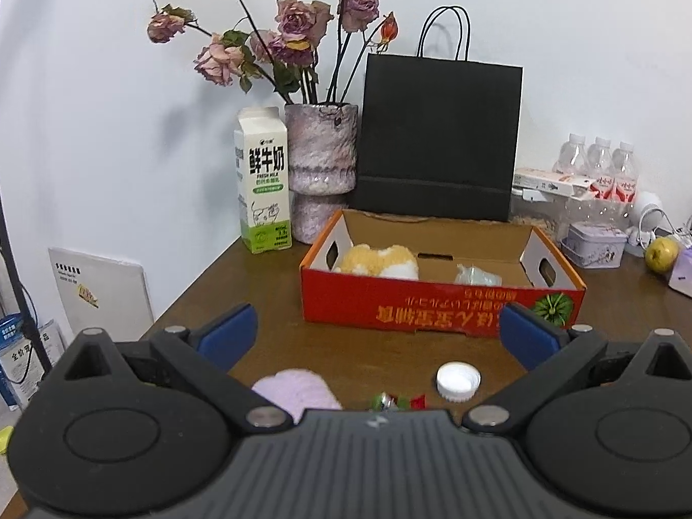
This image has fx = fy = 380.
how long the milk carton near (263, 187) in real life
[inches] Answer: 9.3
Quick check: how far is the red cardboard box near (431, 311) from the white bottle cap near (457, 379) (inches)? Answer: 3.8
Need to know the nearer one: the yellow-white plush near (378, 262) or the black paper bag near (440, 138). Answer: yellow-white plush
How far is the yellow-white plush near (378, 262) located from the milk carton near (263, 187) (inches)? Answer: 9.0
